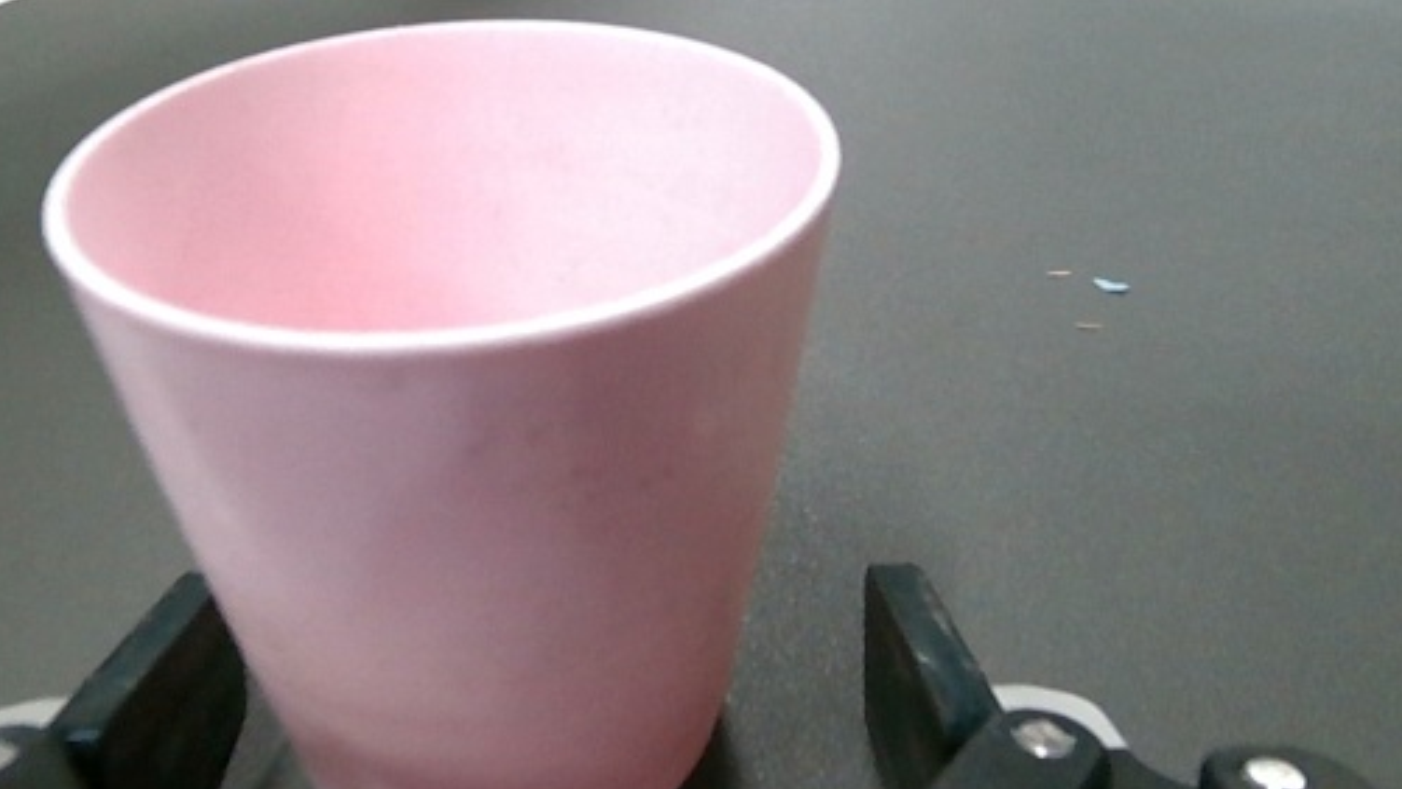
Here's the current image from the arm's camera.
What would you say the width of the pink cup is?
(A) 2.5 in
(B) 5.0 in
(A) 2.5 in
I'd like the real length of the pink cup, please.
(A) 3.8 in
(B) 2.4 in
(A) 3.8 in
